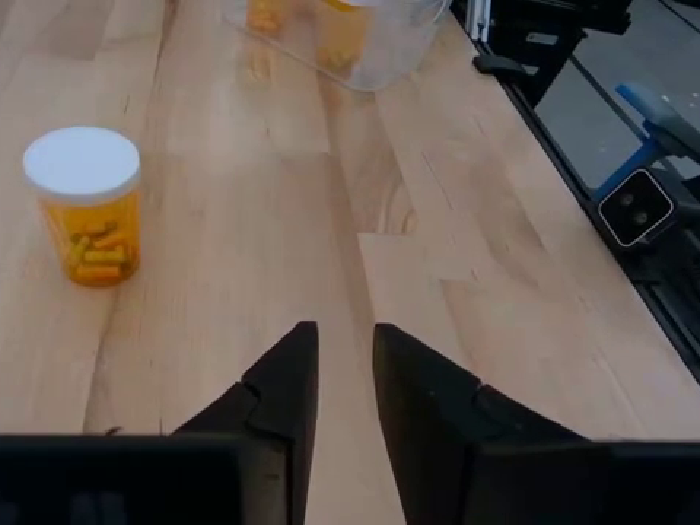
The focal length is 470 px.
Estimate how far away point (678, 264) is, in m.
0.30
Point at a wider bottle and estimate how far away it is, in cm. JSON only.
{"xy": [86, 204], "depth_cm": 19.3}
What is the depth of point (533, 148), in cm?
41.7
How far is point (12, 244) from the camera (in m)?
0.24
